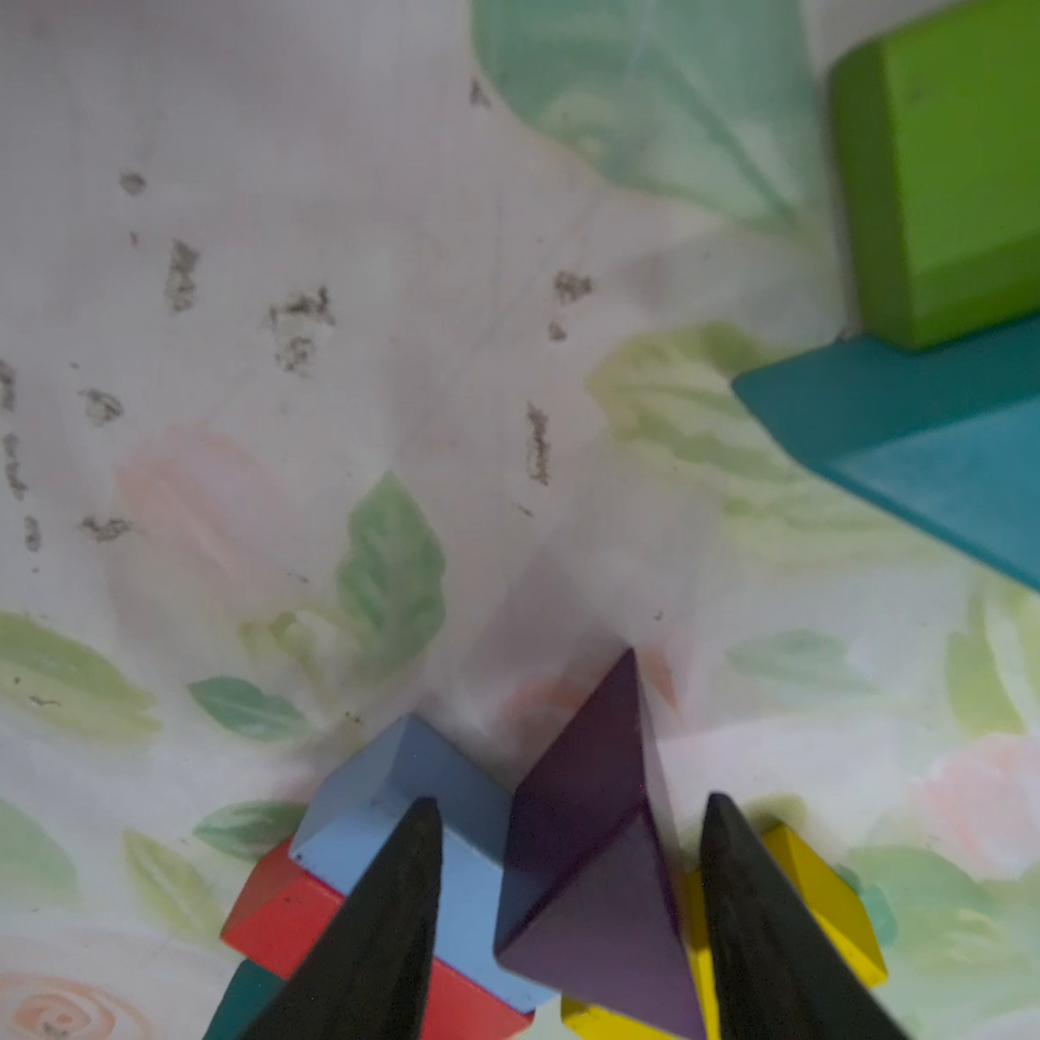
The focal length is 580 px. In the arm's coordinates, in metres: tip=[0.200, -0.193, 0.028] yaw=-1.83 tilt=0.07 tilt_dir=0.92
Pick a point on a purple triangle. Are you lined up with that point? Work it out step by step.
Purple triangle: pixel (600, 866)
Where the gripper would land: (576, 833)
Error right in the picture ~ 0.004 m
Error up in the picture ~ 0.011 m, after correcting for the viewing angle (in raw pixels, the point is below the landing spot)
Picture right, in the arm's axes = (cos(yaw), sin(yaw)) = (cos(-1.83), sin(-1.83)) = (-0.256, -0.967)
Picture up, in the arm's axes = (-sin(yaw), cos(yaw)) = (0.967, -0.256)
Move = error right * picture right + error up * picture up = 0.004 * (-0.256, -0.967) + 0.011 * (0.967, -0.256) = (0.010, -0.007) m
New position = tip + move = (0.200, -0.193) + (0.010, -0.007) = (0.210, -0.200) m
Length of the move = sqrt(0.010**2 + (-0.007)**2) = 0.012 m
Lined up (within 0.02 m)? 0.012 < 0.02, so yes
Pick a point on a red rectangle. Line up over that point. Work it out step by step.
Red rectangle: pixel (295, 918)
Where the gripper would land: (576, 833)
Error right in the picture ~ -0.052 m
Error up in the picture ~ -0.025 m
Picture right, in the arm's axes = (cos(yaw), sin(yaw)) = (cos(-1.83), sin(-1.83)) = (-0.256, -0.967)
Picture up, in the arm's axes = (-sin(yaw), cos(yaw)) = (0.967, -0.256)
Move = error right * picture right + error up * picture up = -0.052 * (-0.256, -0.967) + (-0.025) * (0.967, -0.256) = (-0.011, 0.057) m
New position = tip + move = (0.200, -0.193) + (-0.011, 0.057) = (0.189, -0.136) m
Length of the move = sqrt((-0.011)**2 + 0.057**2) = 0.058 m
Lined up before moving (within 0.02 m)? 0.058 >= 0.02, so no
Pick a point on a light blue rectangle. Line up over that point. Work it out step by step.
Light blue rectangle: pixel (470, 882)
Where the gripper would land: (576, 833)
Error right in the picture ~ -0.018 m
Error up in the picture ~ -0.014 m
Picture right, in the arm's axes = (cos(yaw), sin(yaw)) = (cos(-1.83), sin(-1.83)) = (-0.256, -0.967)
Picture up, in the arm's axes = (-sin(yaw), cos(yaw)) = (0.967, -0.256)
Move = error right * picture right + error up * picture up = -0.018 * (-0.256, -0.967) + (-0.014) * (0.967, -0.256) = (-0.009, 0.021) m
New position = tip + move = (0.200, -0.193) + (-0.009, 0.021) = (0.191, -0.172) m
Length of the move = sqrt((-0.009)**2 + 0.021**2) = 0.023 m
Lined up before moving (within 0.02 m)? 0.023 >= 0.02, so no
